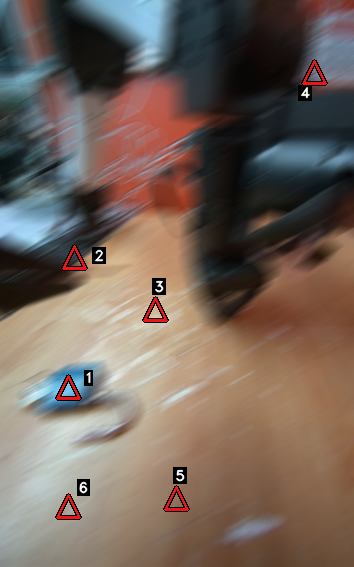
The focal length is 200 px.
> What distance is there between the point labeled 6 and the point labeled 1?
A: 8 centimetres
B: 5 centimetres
A
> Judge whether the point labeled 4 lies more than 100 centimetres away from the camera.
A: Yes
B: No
B
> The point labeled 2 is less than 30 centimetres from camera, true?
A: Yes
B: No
B
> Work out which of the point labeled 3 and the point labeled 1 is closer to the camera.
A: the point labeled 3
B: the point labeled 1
B
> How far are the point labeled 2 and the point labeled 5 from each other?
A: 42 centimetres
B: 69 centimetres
A
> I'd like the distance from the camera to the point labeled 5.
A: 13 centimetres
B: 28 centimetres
A
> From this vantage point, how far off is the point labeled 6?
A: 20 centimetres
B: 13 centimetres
B
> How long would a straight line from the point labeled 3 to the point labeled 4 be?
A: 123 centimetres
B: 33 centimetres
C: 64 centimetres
C
